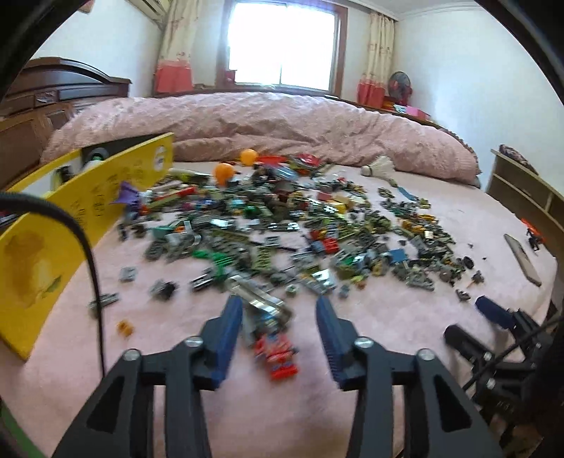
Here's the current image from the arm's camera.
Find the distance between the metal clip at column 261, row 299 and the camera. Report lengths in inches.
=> About 5.4 in.
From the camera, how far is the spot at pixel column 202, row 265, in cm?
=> About 18.6 cm.
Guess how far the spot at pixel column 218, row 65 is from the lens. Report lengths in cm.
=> About 186.7 cm.
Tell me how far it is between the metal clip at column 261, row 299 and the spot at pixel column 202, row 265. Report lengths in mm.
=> About 77 mm.
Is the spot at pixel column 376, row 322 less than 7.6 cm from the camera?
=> No.
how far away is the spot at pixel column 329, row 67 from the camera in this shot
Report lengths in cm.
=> About 211.2 cm.
